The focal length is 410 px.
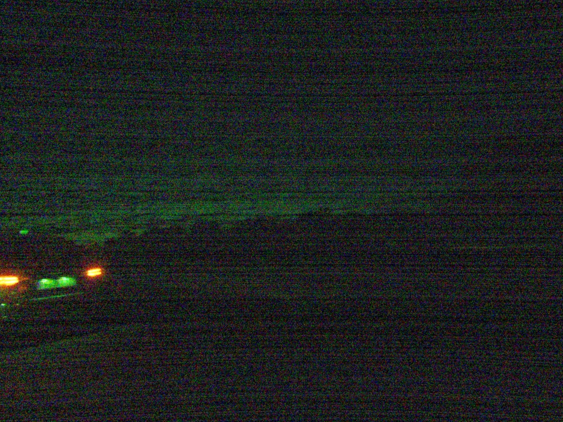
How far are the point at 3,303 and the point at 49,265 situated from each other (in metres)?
0.63

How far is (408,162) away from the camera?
16126 mm

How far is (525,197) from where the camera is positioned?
117 ft

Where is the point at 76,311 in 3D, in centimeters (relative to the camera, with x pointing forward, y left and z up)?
(550, 256, -123)

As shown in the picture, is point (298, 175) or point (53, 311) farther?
point (298, 175)

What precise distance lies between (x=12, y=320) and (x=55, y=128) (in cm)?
3311

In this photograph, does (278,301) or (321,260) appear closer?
(278,301)

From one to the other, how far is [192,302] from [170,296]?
1.10 metres

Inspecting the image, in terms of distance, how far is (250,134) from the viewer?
17.8 meters

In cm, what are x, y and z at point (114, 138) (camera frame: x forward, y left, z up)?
(3207, 1209, 507)

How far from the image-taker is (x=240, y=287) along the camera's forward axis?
7439 millimetres

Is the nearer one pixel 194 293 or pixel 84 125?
pixel 194 293

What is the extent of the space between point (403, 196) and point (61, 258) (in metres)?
12.1

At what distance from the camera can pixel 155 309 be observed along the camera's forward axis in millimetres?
8029

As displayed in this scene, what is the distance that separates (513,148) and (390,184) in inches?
1089

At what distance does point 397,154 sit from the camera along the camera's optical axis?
13159mm

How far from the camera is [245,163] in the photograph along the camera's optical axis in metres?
27.1

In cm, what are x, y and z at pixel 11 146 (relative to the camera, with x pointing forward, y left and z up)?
(4487, 2687, 616)

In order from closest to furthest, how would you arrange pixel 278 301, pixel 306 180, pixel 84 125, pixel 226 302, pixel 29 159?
pixel 278 301 → pixel 226 302 → pixel 306 180 → pixel 84 125 → pixel 29 159

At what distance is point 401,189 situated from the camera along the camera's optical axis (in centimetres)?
1500

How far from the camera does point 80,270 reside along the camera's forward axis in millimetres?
5676

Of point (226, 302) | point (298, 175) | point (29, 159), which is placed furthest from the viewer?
point (29, 159)

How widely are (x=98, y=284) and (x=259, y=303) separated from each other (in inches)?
151
